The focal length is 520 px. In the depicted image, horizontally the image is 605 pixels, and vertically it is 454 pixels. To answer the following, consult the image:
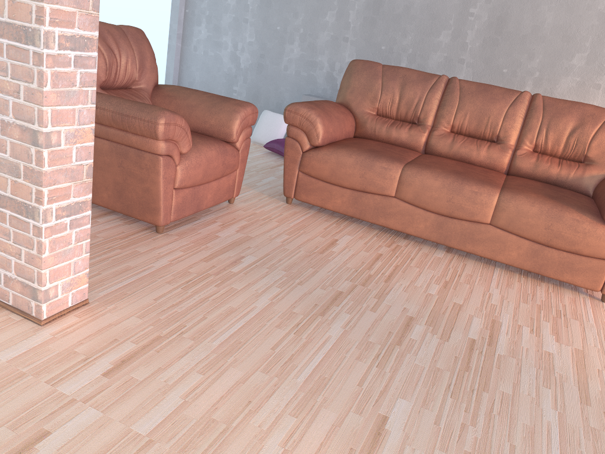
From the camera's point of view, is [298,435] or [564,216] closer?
[298,435]

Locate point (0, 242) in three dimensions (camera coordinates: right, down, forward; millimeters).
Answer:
(-997, 52, 1733)

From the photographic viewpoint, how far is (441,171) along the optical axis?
3064 mm

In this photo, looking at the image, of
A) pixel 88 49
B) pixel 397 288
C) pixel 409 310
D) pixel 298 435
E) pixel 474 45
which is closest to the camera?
pixel 298 435

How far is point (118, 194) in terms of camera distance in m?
2.62

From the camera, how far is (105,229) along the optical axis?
2572 mm

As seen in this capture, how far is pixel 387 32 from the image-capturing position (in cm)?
459

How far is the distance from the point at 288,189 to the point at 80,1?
6.60 feet

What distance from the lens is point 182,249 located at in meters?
2.50

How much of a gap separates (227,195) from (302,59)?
7.74 feet

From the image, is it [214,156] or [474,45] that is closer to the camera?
[214,156]

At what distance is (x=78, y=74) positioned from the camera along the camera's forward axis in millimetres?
1585

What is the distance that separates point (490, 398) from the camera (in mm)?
1818

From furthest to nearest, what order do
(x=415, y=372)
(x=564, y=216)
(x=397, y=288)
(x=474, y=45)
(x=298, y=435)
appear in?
(x=474, y=45) → (x=564, y=216) → (x=397, y=288) → (x=415, y=372) → (x=298, y=435)

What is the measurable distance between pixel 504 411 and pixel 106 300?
1.47 m

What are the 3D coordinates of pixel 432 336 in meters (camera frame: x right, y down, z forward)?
(0.53, 0.45, 2.15)

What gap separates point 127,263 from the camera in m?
2.28

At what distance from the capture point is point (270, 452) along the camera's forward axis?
1406mm

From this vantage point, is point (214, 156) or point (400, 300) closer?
point (400, 300)

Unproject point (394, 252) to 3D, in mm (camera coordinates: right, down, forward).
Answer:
(526, 143, 2980)

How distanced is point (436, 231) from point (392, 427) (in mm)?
1680

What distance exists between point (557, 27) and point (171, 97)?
3017mm

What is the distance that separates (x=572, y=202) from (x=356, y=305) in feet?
4.87
